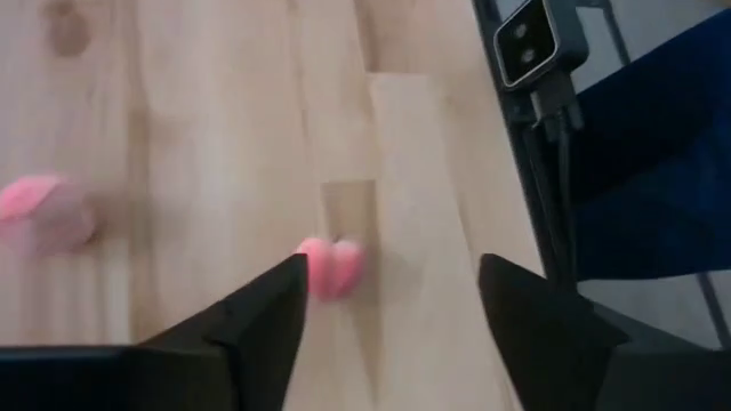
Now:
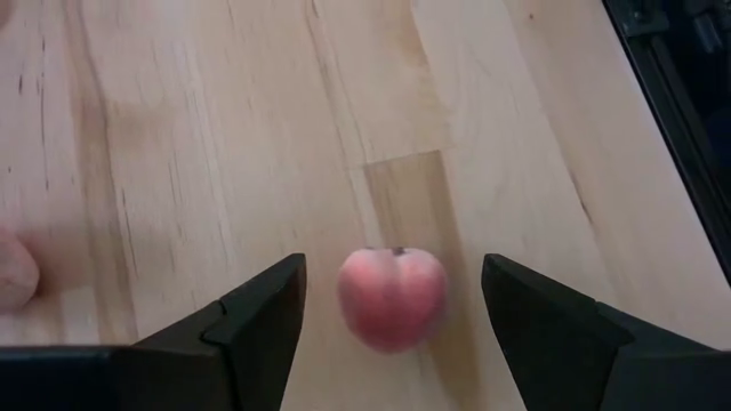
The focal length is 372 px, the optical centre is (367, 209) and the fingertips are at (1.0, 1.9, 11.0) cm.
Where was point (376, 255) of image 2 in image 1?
[322, 242]
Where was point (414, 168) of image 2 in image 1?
[355, 188]
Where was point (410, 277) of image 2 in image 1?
[341, 257]
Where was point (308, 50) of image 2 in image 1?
[295, 97]
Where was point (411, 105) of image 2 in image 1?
[359, 147]
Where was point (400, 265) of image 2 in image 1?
[336, 248]
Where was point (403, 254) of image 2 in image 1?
[339, 241]
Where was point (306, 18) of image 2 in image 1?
[296, 74]
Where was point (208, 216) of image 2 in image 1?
[213, 201]
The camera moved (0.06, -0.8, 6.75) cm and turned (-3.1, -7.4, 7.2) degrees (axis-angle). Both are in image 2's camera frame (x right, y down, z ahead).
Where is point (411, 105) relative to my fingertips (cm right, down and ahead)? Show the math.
Same point in image 1: (359, 147)
Lens distortion: small
With the camera's turn undone = (359, 147) rotated by (3.1, 7.4, -7.2) degrees = (398, 124)
Disparity in y = 124 - 105 = 19 px
Pixels from centre = 124 - 209 = -85 px
Depth = (focal length * move down - pixels from centre * move ahead) / disparity = (372 * (-0.8) - (-85) * 6.75) / 19 = (-297.6 - (-573.75)) / 19 = 276.15 / 19 = 14.5 cm
Right of the camera = (x - centre x) * depth / focal length = (411 - 367) * 14.5 / 372 = 1.7 cm
Down from the camera = (y - centre y) * depth / focal length = (105 - 209) * 14.5 / 372 = -4.1 cm
Offset = (right, down, depth) - fingertips = (1.7, -4.1, 14.5) - (1.0, 1.9, 11.0) = (0.7, -6.0, 3.5) cm
Between the fingers? no
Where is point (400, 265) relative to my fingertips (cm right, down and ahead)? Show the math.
Same point in image 1: (336, 248)
Lens distortion: small
With the camera's turn undone = (336, 248) rotated by (3.1, 7.4, -7.2) degrees = (388, 228)
Disparity in y = 228 - 265 = -37 px
Pixels from centre = 228 - 209 = 19 px
Depth = (focal length * move down - pixels from centre * move ahead) / disparity = (372 * (-0.8) - 19 * 6.75) / (-37) = (-297.6 - 128.25) / (-37) = -425.85 / (-37) = 11.5 cm
Right of the camera = (x - centre x) * depth / focal length = (400 - 367) * 11.5 / 372 = 1.0 cm
Down from the camera = (y - centre y) * depth / focal length = (265 - 209) * 11.5 / 372 = 1.7 cm
Offset = (right, down, depth) - fingertips = (1.0, 1.7, 11.5) - (1.0, 1.9, 11.0) = (0.0, -0.2, 0.5) cm
Between the fingers? maybe
